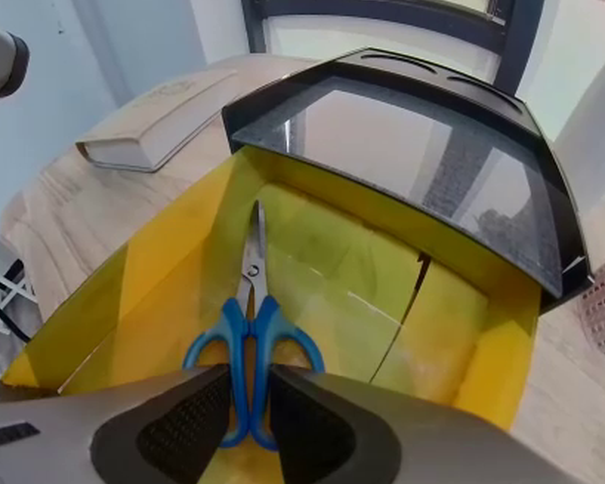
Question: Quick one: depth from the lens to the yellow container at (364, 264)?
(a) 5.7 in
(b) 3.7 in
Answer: a

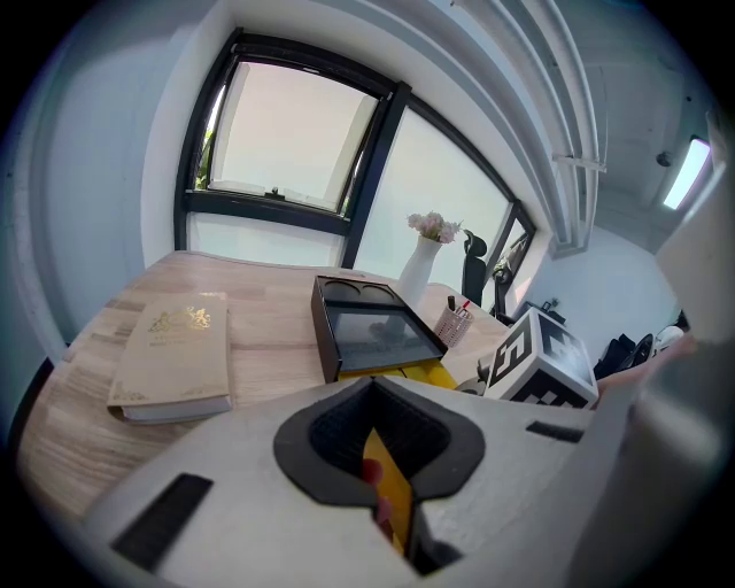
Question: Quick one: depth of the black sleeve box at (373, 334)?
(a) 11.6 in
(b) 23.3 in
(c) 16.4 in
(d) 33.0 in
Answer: a

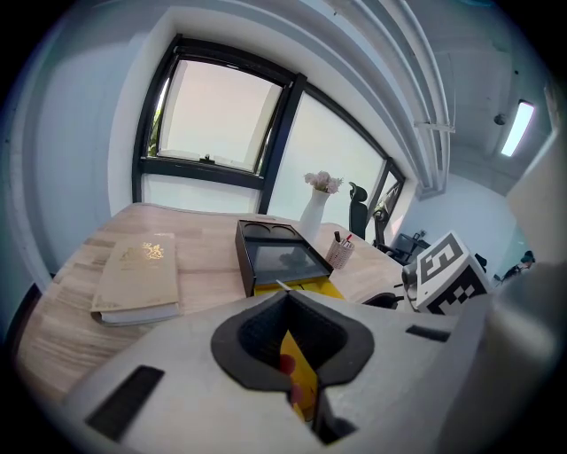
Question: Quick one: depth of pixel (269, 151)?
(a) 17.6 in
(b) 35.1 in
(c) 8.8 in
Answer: b

